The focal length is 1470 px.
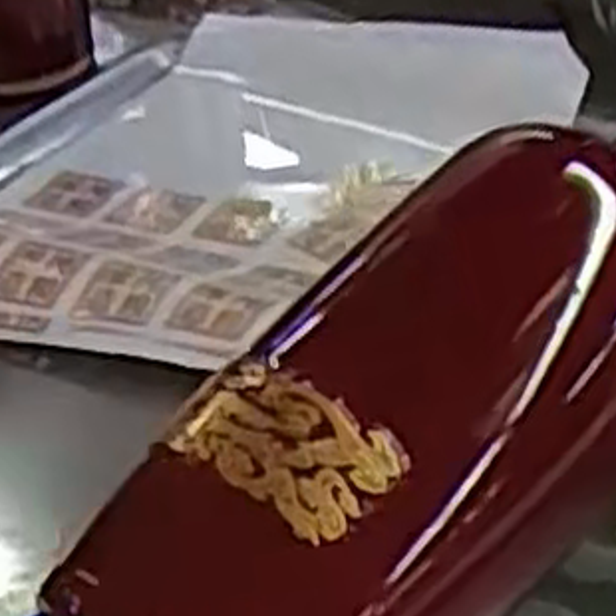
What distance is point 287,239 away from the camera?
0.56m

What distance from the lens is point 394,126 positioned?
61.7cm

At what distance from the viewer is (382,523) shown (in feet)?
0.96

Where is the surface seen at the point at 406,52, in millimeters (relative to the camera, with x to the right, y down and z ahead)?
(42, -107, 635)

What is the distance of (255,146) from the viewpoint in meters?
0.65

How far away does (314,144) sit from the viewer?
2.091 feet

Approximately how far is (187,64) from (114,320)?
0.605ft

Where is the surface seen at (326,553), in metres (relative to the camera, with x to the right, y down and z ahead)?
(0.004, 0.049, 0.290)

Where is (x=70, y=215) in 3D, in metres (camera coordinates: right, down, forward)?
(-0.094, -0.036, 0.597)

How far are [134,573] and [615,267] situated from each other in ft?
0.43

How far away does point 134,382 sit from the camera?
0.51 meters

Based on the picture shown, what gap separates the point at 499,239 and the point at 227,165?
31.2 cm

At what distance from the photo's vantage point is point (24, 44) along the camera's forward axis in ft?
2.25

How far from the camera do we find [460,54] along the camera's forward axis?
61.8cm

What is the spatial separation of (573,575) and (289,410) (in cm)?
13.4

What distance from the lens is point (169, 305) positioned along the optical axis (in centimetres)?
52.1
